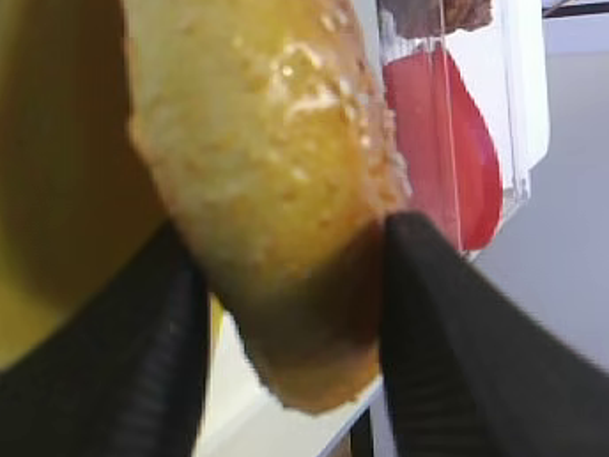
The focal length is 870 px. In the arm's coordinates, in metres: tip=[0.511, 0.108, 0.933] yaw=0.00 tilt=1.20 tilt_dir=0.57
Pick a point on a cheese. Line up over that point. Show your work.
Cheese: pixel (25, 186)
Going straight down, the gripper lands at: (293, 309)
Offset right in the picture ≈ -0.019 m
Offset up in the picture ≈ 0.017 m
Picture right, in the arm's axes = (cos(yaw), sin(yaw)) = (cos(0.00), sin(0.00)) = (1.000, 0.000)
Picture up, in the arm's axes = (-sin(yaw), cos(yaw)) = (0.000, 1.000)
Move = offset right × picture right + offset up × picture up = -0.019 × (1.000, 0.000) + 0.017 × (0.000, 1.000) = (-0.019, 0.017) m
New position = tip + move = (0.511, 0.108) + (-0.019, 0.017) = (0.492, 0.125) m
Length of the move = √((-0.019)² + 0.017²) = 0.025 m
Lined up before the move (within 0.02 m)? 0.025 ≥ 0.02, so no
